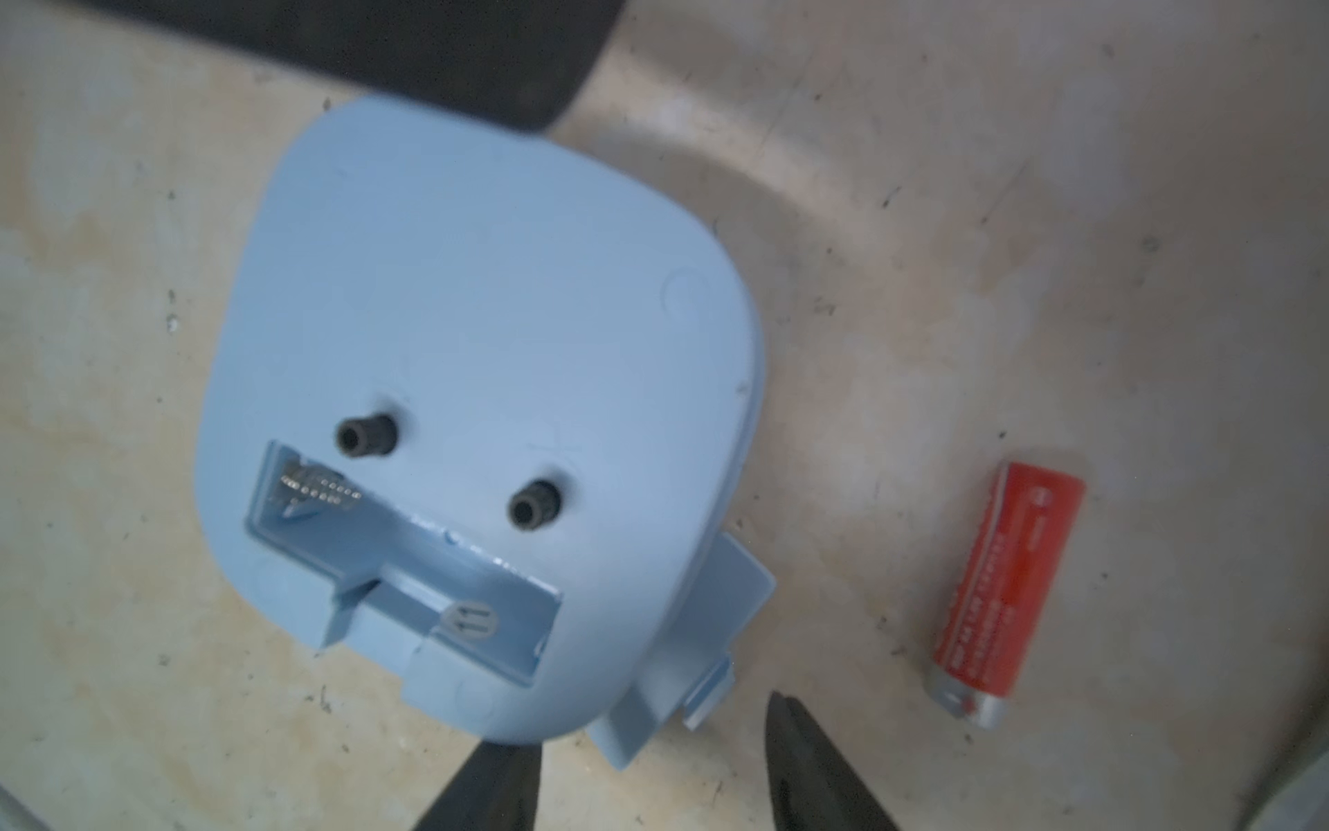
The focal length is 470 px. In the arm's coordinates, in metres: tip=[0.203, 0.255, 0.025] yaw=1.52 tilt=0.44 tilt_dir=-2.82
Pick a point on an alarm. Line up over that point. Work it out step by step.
Alarm: at (467, 323)
Spot straight below the gripper: (664, 683)
Gap right in the picture ≈ -0.026 m
Gap up in the picture ≈ 0.068 m
Picture right, in the arm's axes = (cos(yaw), sin(yaw)) = (cos(1.52), sin(1.52)) = (0.051, 0.999)
Picture up, in the arm's axes = (-sin(yaw), cos(yaw)) = (-0.999, 0.051)
Move = gap right * picture right + gap up * picture up = -0.026 * (0.051, 0.999) + 0.068 * (-0.999, 0.051) = (-0.069, -0.023) m
New position = tip + move = (0.203, 0.255) + (-0.069, -0.023) = (0.134, 0.232) m
Length of the move = sqrt((-0.069)^2 + (-0.023)^2) = 0.073 m
Already lined up (within 0.02 m)? 0.073 >= 0.02, so no
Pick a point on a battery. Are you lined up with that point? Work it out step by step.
Battery: at (1008, 596)
Spot straight below the gripper: (664, 683)
Gap right in the picture ≈ 0.065 m
Gap up in the picture ≈ 0.025 m
Picture right, in the arm's axes = (cos(yaw), sin(yaw)) = (cos(1.52), sin(1.52)) = (0.051, 0.999)
Picture up, in the arm's axes = (-sin(yaw), cos(yaw)) = (-0.999, 0.051)
Move = gap right * picture right + gap up * picture up = 0.065 * (0.051, 0.999) + 0.025 * (-0.999, 0.051) = (-0.022, 0.066) m
New position = tip + move = (0.203, 0.255) + (-0.022, 0.066) = (0.181, 0.321) m
Length of the move = sqrt((-0.022)^2 + 0.066^2) = 0.070 m
Lined up (within 0.02 m)? 0.070 >= 0.02, so no
